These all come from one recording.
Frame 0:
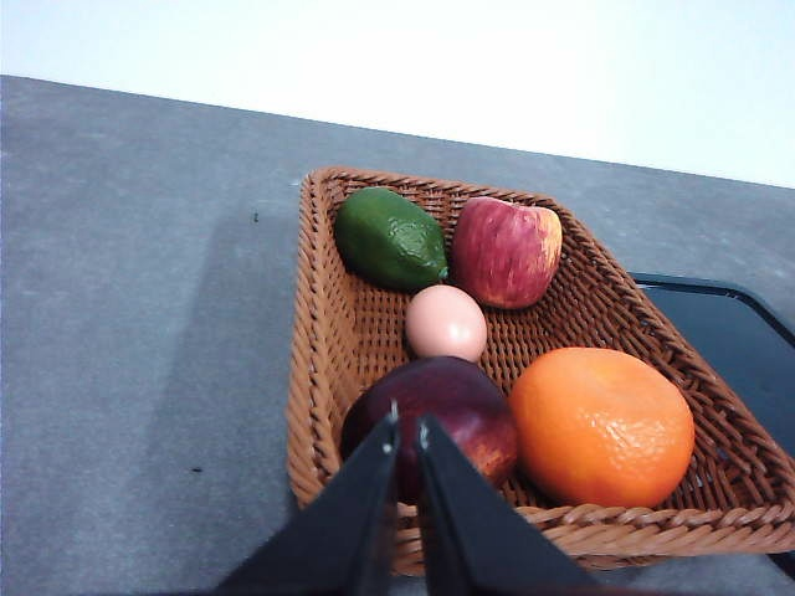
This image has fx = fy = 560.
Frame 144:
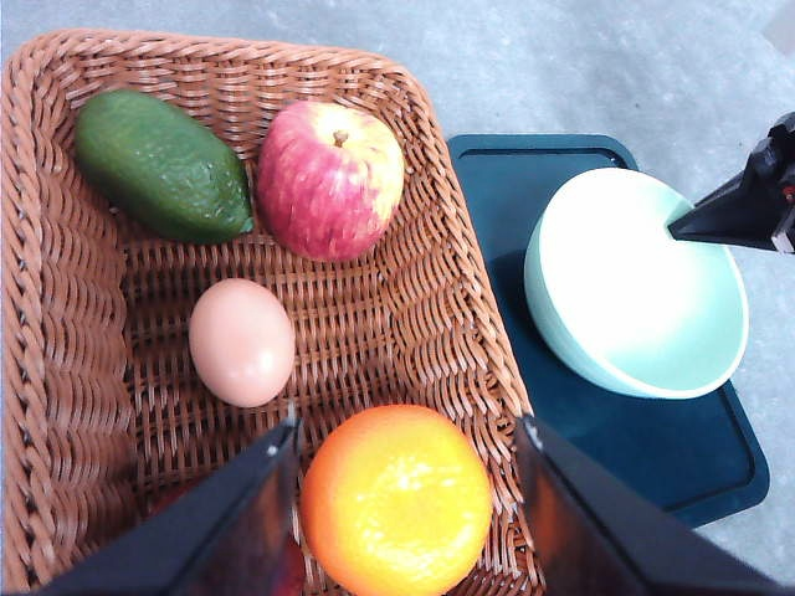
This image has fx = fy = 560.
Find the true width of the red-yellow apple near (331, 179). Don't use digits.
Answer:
seven centimetres
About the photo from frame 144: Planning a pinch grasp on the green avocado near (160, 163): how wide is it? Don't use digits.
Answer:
five centimetres
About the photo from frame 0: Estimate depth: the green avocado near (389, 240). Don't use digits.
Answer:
thirty-five centimetres
